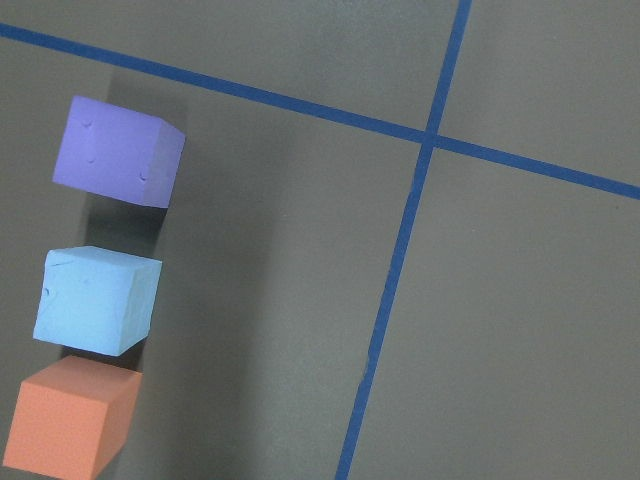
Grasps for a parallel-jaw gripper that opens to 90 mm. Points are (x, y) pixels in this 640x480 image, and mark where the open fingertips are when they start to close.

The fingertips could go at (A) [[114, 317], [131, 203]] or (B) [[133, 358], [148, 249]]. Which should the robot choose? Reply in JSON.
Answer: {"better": "B", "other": "finger_hits_object"}

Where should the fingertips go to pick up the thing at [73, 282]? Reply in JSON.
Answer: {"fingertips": [[81, 351], [109, 236]]}

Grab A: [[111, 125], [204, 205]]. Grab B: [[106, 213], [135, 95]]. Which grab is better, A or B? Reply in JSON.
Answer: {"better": "B", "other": "finger_hits_object"}

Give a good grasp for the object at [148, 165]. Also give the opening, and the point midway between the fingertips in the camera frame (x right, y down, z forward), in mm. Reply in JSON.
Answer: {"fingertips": [[87, 203], [164, 108]], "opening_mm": 90, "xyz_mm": [-142, -60, 337]}

